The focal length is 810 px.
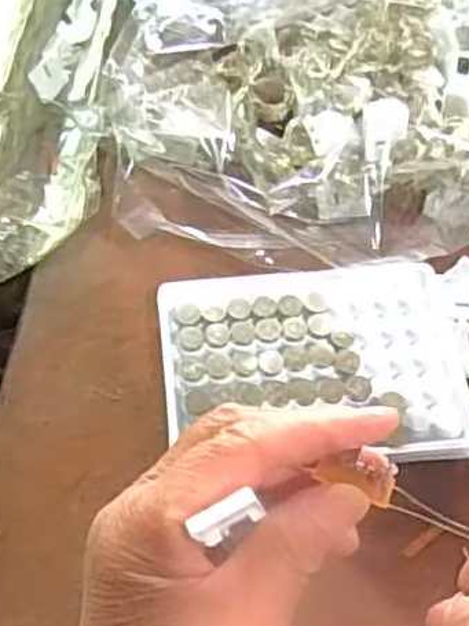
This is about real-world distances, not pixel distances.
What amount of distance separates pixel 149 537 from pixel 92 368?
182mm

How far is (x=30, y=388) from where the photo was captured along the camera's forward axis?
0.374 m

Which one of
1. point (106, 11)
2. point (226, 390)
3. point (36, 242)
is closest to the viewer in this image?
point (226, 390)

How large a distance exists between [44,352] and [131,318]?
4.5 centimetres

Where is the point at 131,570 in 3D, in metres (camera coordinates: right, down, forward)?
(-0.027, 0.066, 0.206)

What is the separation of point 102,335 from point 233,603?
0.205 m

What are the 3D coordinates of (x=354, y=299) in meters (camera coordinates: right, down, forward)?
(0.056, -0.006, 0.380)

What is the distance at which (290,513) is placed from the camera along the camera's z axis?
0.223 metres

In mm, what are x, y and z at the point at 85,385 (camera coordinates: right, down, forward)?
(-70, 34, 376)

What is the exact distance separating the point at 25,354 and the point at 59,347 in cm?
1.6

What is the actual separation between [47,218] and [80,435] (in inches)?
4.91

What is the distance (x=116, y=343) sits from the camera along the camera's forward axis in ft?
1.278

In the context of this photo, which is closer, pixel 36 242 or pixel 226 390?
pixel 226 390

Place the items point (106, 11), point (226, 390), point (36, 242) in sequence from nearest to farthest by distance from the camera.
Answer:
point (226, 390)
point (36, 242)
point (106, 11)

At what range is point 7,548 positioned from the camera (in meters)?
0.335

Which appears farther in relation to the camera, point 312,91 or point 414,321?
point 312,91

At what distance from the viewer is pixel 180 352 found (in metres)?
0.359

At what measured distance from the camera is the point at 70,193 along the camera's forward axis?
1.434 ft

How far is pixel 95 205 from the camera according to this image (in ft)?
1.417

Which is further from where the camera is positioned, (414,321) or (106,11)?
(106,11)

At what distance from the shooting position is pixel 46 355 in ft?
1.258

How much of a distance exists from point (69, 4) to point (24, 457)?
31.1 cm

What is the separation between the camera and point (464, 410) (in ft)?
1.149
